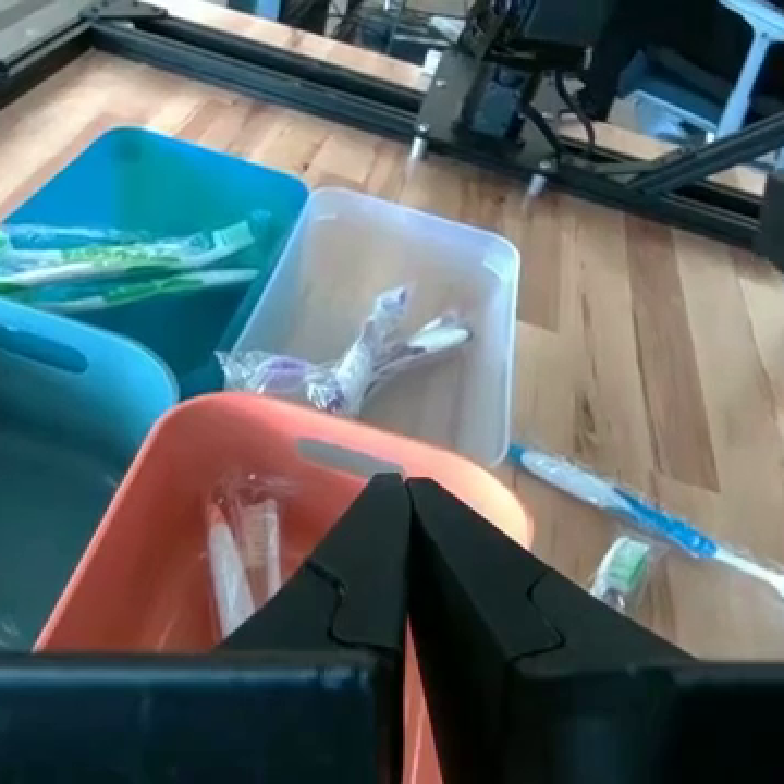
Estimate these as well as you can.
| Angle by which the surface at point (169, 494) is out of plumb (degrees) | 17 |
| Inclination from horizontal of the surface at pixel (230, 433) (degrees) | 67 |
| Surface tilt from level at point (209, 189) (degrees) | 83 |
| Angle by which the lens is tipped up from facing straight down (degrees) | 46 |
